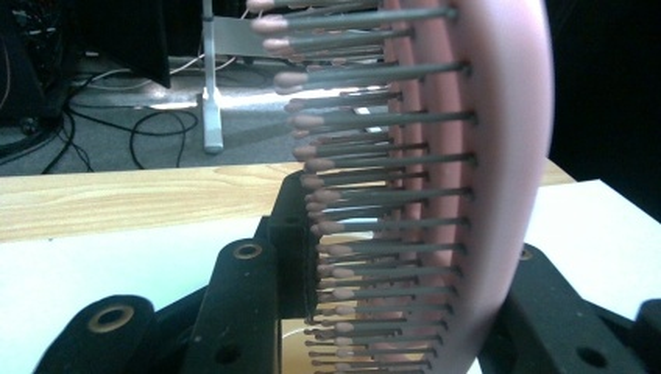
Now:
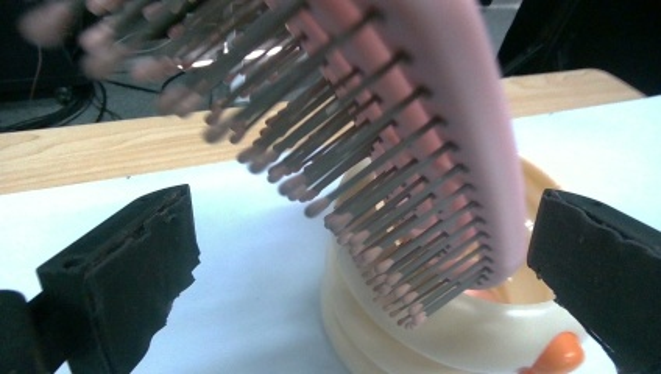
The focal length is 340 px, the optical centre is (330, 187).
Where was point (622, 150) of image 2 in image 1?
[548, 234]
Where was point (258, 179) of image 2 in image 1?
[188, 249]
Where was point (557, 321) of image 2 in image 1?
out of view
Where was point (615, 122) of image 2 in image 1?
[543, 206]
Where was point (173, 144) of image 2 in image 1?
[112, 202]
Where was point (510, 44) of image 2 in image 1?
hidden
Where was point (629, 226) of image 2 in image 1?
on the gripper
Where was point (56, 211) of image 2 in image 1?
out of view
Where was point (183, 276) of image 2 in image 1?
on the gripper
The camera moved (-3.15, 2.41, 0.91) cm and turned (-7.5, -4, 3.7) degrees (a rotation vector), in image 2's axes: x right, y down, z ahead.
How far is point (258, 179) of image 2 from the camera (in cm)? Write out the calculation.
Same point in image 1: (188, 249)
Lens distortion: small
Without the rotation = (188, 249) rotated by (7.5, 4, -3.7) degrees = (220, 211)
Shift in x = 220 - 258 = -38 px
Pixels from centre = 220 - 330 = -110 px
Depth = (focal length * move right - pixels from centre * move ahead) / shift = (340 * (-3.15) - (-110) * 0.91) / (-38) = (-1071 - (-100.1)) / (-38) = -970.9 / (-38) = 25.6 cm
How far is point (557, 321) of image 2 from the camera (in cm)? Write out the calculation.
Same point in image 1: out of view, so can't triangulate
Estimated depth ~ 9.7 cm
